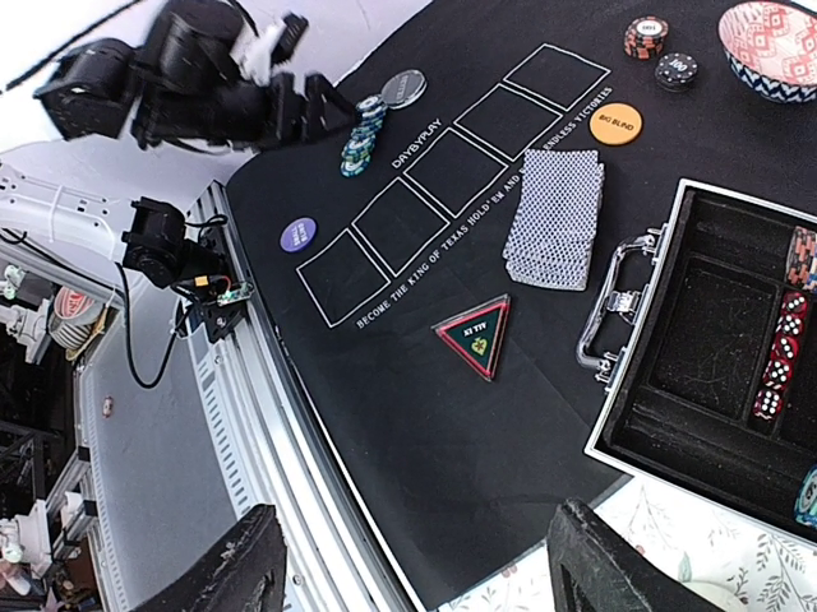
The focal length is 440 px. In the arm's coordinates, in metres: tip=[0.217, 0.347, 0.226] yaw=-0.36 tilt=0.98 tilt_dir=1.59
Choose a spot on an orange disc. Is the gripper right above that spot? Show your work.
Orange disc: at (617, 124)
Spot straight below the gripper: (568, 495)
Offset right in the image ≈ 0.100 m
Offset up in the image ≈ 0.293 m
Image right, in the arm's axes = (cos(yaw), sin(yaw)) = (cos(-0.36), sin(-0.36)) = (0.936, -0.352)
Image up, in the arm's axes = (-sin(yaw), cos(yaw)) = (0.352, 0.936)
Move = offset right * image right + offset up * image up = 0.100 * (0.936, -0.352) + 0.293 * (0.352, 0.936) = (0.197, 0.239) m
New position = tip + move = (0.217, 0.347) + (0.197, 0.239) = (0.414, 0.586) m
Length of the move = sqrt(0.197^2 + 0.239^2) = 0.310 m
Lined up (within 0.02 m)? 0.310 >= 0.02, so no
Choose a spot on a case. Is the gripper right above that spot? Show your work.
Case: at (677, 423)
Spot straight below the gripper: (568, 495)
Offset right in the image ≈ 0.080 m
Offset up in the image ≈ 0.035 m
Image right, in the arm's axes = (cos(yaw), sin(yaw)) = (cos(-0.36), sin(-0.36)) = (0.936, -0.352)
Image up, in the arm's axes = (-sin(yaw), cos(yaw)) = (0.352, 0.936)
Move = offset right * image right + offset up * image up = 0.080 * (0.936, -0.352) + 0.035 * (0.352, 0.936) = (0.087, 0.005) m
New position = tip + move = (0.217, 0.347) + (0.087, 0.005) = (0.304, 0.352) m
Length of the move = sqrt(0.087^2 + 0.005^2) = 0.087 m
Lined up (within 0.02 m)? 0.087 >= 0.02, so no
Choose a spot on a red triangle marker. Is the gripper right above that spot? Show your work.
Red triangle marker: at (472, 332)
Spot straight below the gripper: (568, 495)
Offset right in the image ≈ -0.060 m
Offset up in the image ≈ 0.131 m
Image right, in the arm's axes = (cos(yaw), sin(yaw)) = (cos(-0.36), sin(-0.36)) = (0.936, -0.352)
Image up, in the arm's axes = (-sin(yaw), cos(yaw)) = (0.352, 0.936)
Move = offset right * image right + offset up * image up = -0.060 * (0.936, -0.352) + 0.131 * (0.352, 0.936) = (-0.010, 0.144) m
New position = tip + move = (0.217, 0.347) + (-0.010, 0.144) = (0.207, 0.491) m
Length of the move = sqrt((-0.010)^2 + 0.144^2) = 0.144 m
Lined up (within 0.02 m)? 0.144 >= 0.02, so no
